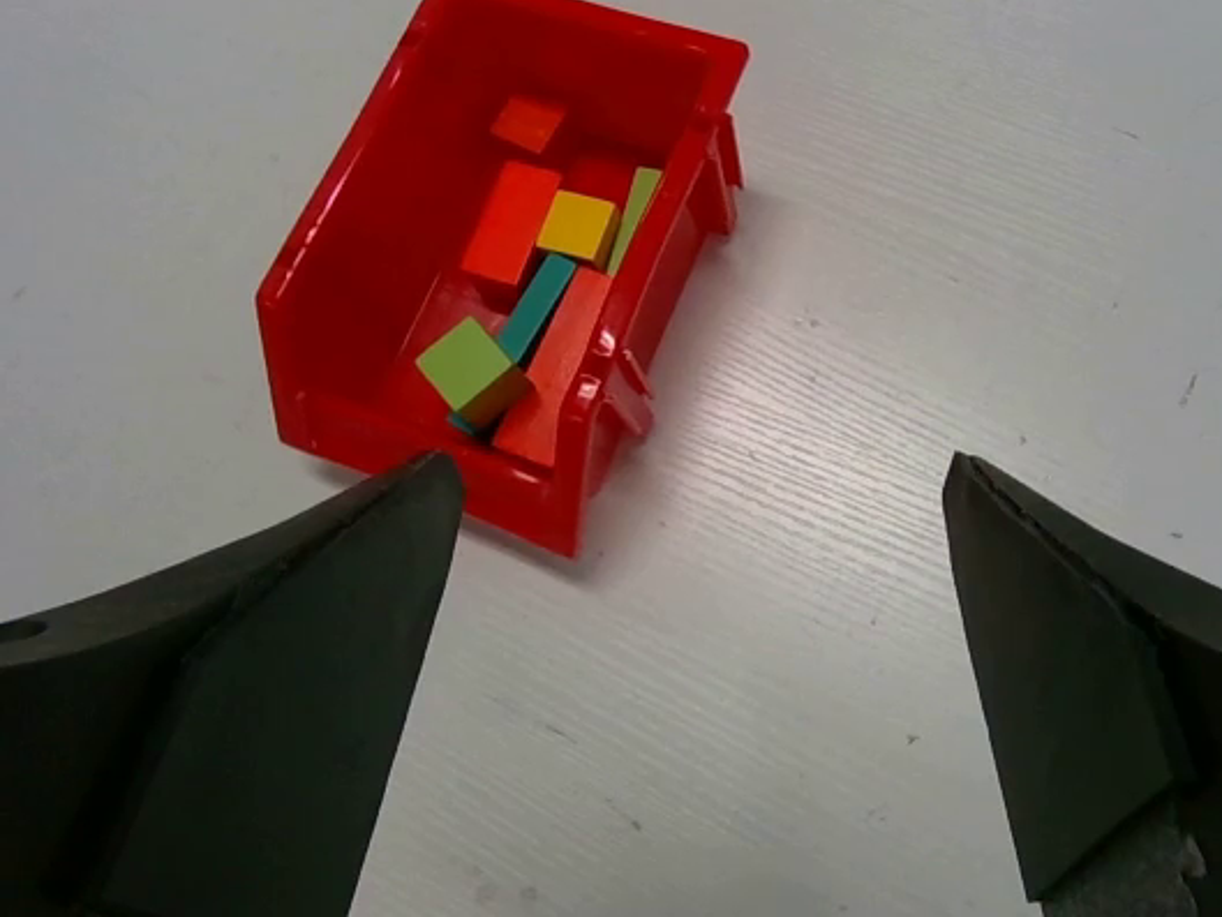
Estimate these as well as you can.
<question>If this photo were printed as a transparency, would the red plastic bin at x=361, y=287 appear on the right or left when viewed face-down?</question>
<answer>right</answer>
<question>Is the pixel column number of the red plastic bin at x=361, y=287 higher than that of the image's centre column?</question>
<answer>no</answer>
